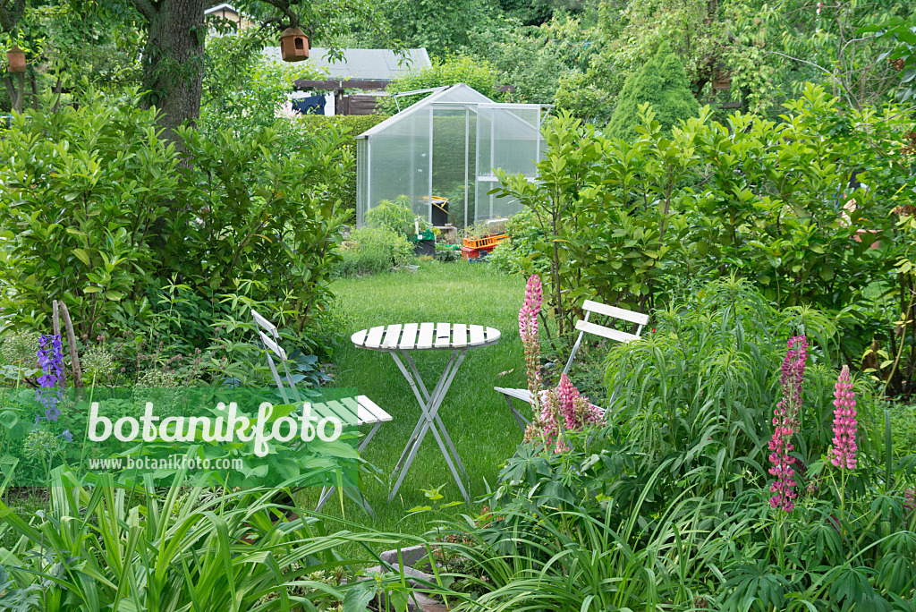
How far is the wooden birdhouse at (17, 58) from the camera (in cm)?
661.3
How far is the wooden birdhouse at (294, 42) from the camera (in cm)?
627.7
